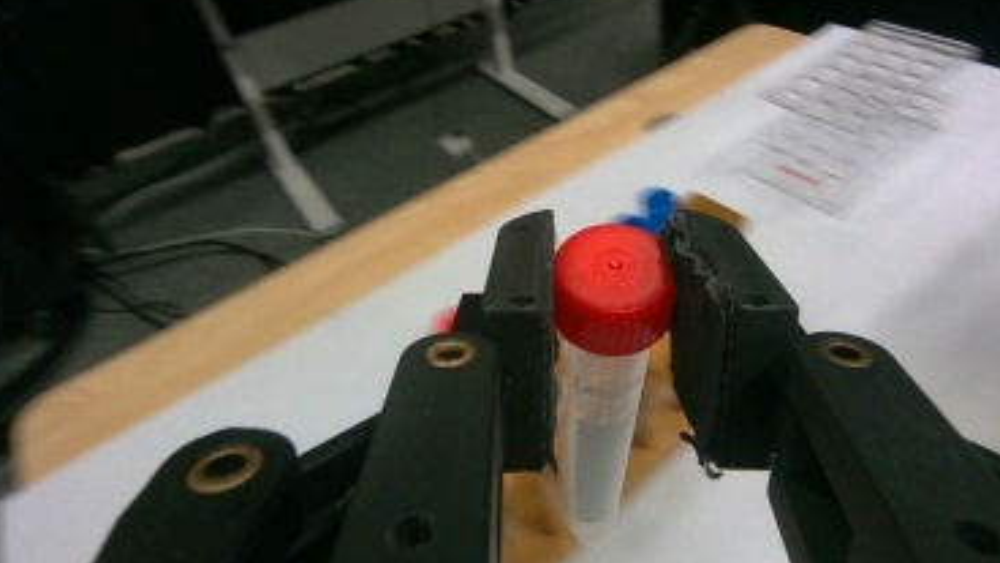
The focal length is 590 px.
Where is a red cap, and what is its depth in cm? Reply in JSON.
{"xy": [610, 273], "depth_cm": 9.3}
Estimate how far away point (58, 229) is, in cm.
128.5
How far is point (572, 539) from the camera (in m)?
0.27
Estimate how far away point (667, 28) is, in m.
1.63
